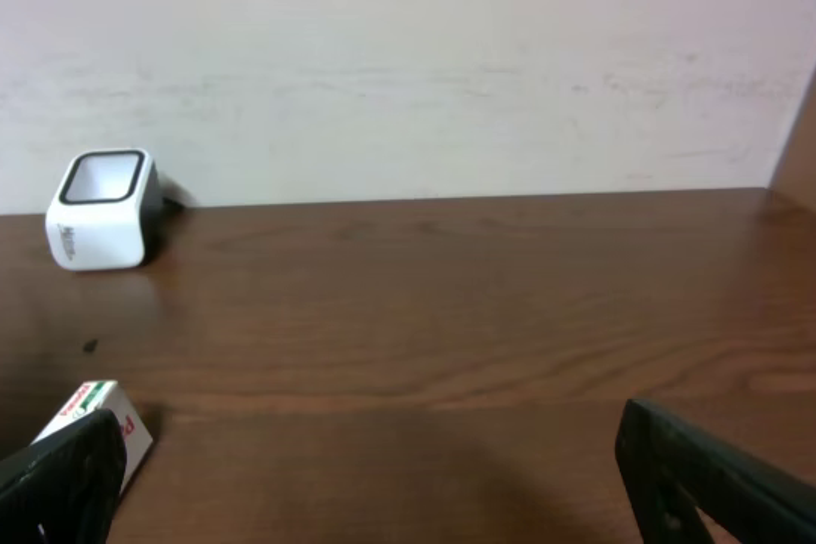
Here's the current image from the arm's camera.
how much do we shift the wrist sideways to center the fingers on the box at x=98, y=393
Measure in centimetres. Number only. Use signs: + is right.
-14.3
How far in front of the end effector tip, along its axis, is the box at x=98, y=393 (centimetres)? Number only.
14.0
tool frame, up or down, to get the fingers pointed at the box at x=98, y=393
down
